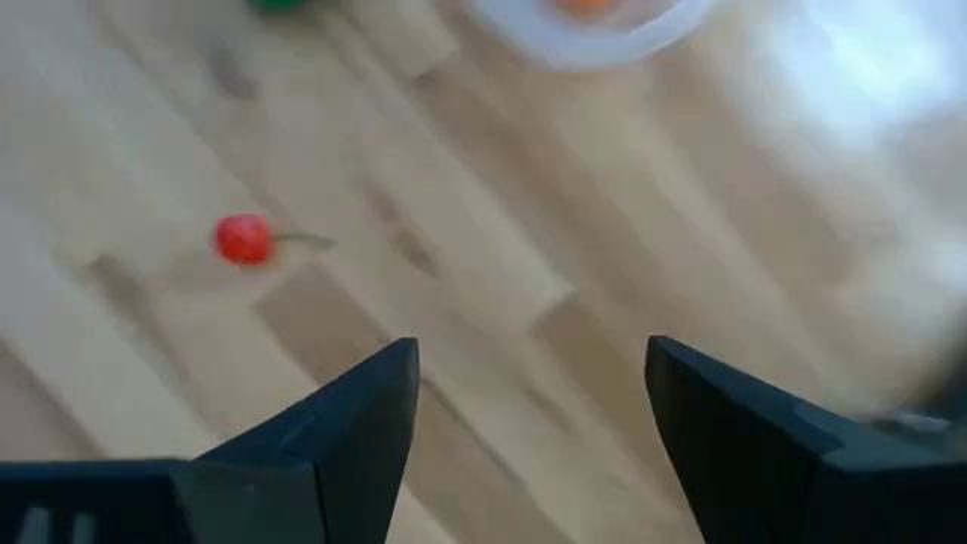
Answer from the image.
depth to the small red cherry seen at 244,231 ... 244 mm.
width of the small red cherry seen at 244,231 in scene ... 29 mm.
